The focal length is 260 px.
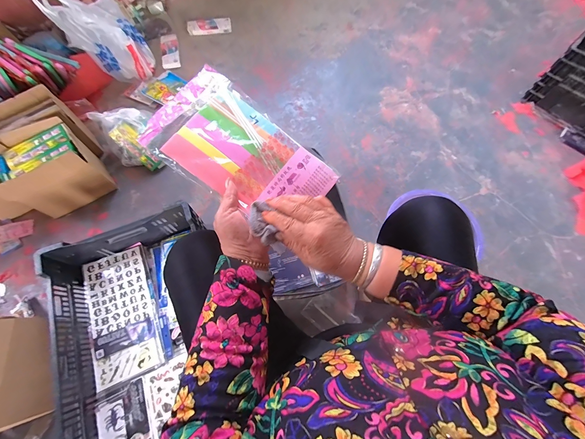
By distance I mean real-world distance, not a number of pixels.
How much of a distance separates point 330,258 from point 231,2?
1735mm

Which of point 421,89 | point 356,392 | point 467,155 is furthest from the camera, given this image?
point 421,89

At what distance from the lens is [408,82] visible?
4.019 ft

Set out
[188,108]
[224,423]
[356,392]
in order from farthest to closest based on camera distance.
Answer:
[188,108], [224,423], [356,392]

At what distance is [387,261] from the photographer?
32.6 centimetres

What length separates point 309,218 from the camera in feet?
1.059

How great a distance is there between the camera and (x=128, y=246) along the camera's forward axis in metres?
0.793

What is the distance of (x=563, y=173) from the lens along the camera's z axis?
101.5 centimetres

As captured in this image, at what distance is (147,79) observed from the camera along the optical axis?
3.718 feet

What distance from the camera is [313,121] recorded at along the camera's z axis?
1102mm

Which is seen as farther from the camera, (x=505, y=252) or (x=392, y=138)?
(x=392, y=138)

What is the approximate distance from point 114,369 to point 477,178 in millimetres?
1372

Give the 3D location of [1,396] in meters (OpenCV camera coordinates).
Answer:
(-0.634, 0.384, 0.559)

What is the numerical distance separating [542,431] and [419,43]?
1.678 meters

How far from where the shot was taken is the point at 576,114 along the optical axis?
1064 millimetres

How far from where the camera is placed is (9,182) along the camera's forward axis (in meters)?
0.711

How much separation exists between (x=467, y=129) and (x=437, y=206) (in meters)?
0.922

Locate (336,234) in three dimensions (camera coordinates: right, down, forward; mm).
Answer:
(55, 19, 322)

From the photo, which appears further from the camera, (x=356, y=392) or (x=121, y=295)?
(x=121, y=295)

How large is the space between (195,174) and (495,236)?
997mm

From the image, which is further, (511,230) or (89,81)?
(89,81)

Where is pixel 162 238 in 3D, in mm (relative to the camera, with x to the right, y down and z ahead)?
(-421, 62, 832)

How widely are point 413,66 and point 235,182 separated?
52.10 inches
